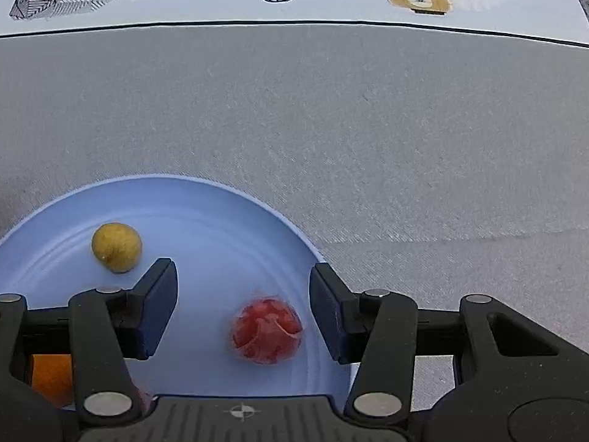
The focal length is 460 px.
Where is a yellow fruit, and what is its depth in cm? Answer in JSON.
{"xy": [117, 246], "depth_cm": 23.2}
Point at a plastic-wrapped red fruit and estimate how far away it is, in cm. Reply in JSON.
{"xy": [266, 335], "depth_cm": 19.6}
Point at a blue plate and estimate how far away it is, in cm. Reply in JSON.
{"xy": [232, 249], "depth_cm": 24.1}
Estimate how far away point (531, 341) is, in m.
0.070
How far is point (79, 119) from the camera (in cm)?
32.1
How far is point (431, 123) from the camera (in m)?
0.303
